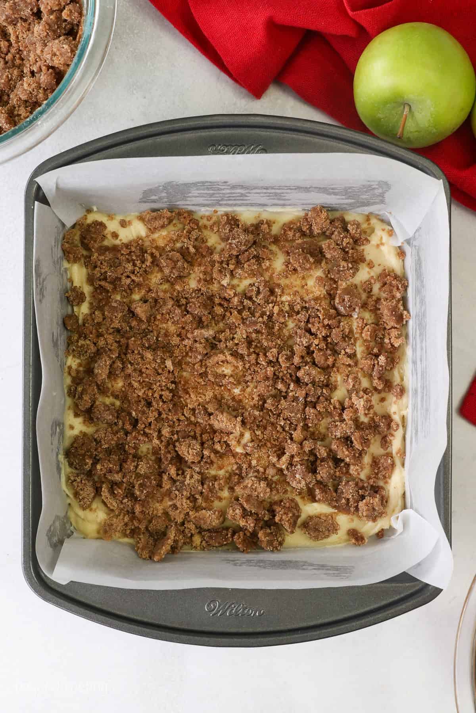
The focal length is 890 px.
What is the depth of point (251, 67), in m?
0.519
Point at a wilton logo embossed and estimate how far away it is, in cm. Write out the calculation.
Pixel: (236, 148)
Edge pixels: (208, 147), (265, 149)
Span in the image = √((265 - 208)² + (149 - 147)²) = 57 px
True span ≈ 3.2 cm
Distance = focal length · true span / span in the image = 890 · 3.2 / 57 = 50.0 cm
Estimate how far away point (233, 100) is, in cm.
53.8
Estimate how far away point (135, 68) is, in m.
0.536
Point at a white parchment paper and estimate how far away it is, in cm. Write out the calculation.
Pixel: (259, 192)
Edge pixels: (244, 157), (269, 584)
Span in the image = √((269 - 244)² + (584 - 157)²) = 428 px
True span ≈ 24.0 cm
Distance = focal length · true span / span in the image = 890 · 24.0 / 428 = 49.9 cm
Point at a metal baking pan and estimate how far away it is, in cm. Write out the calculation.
Pixel: (212, 603)
Edge pixels: (198, 118), (223, 642)
Span in the image = √((223 - 198)² + (642 - 118)²) = 525 px
True span ≈ 28.4 cm
Distance = focal length · true span / span in the image = 890 · 28.4 / 525 = 48.1 cm
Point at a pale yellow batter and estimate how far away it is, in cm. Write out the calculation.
Pixel: (290, 284)
Edge pixels: (79, 318), (404, 403)
Span in the image = √((404 - 79)² + (403 - 318)²) = 336 px
True span ≈ 19.7 cm
Distance = focal length · true span / span in the image = 890 · 19.7 / 336 = 52.2 cm
